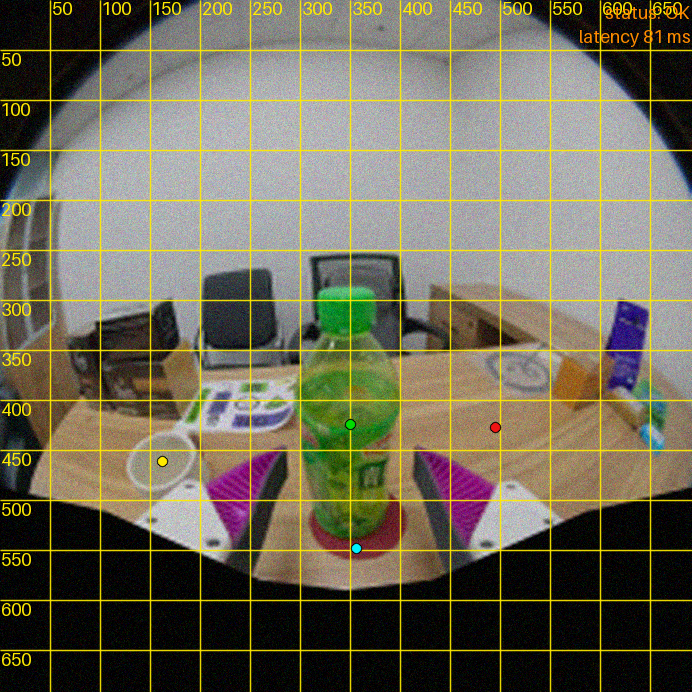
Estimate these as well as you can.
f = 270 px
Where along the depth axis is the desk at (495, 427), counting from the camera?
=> About 31.5 centimetres
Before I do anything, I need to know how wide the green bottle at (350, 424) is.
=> About 5.3 centimetres
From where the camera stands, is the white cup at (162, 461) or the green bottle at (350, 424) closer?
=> The green bottle
